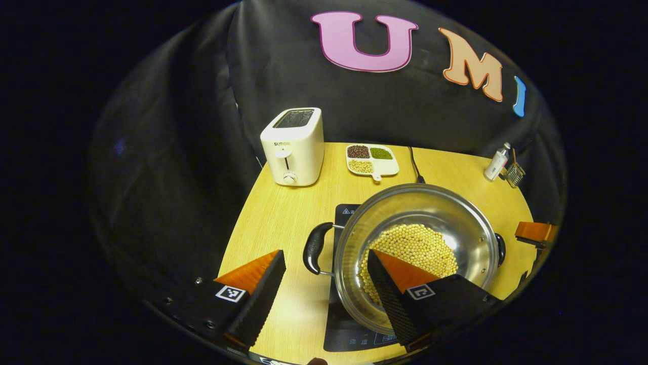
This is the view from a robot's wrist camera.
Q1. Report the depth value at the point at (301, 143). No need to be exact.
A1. The camera sees the point at (301, 143) at a depth of 33 centimeters.

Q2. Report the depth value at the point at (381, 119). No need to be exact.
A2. The camera sees the point at (381, 119) at a depth of 48 centimeters.

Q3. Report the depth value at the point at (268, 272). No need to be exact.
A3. The camera sees the point at (268, 272) at a depth of 10 centimeters.

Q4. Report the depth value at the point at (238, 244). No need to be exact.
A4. The camera sees the point at (238, 244) at a depth of 29 centimeters.

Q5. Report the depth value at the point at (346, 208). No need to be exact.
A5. The camera sees the point at (346, 208) at a depth of 30 centimeters.

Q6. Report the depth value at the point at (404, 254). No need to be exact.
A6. The camera sees the point at (404, 254) at a depth of 22 centimeters.

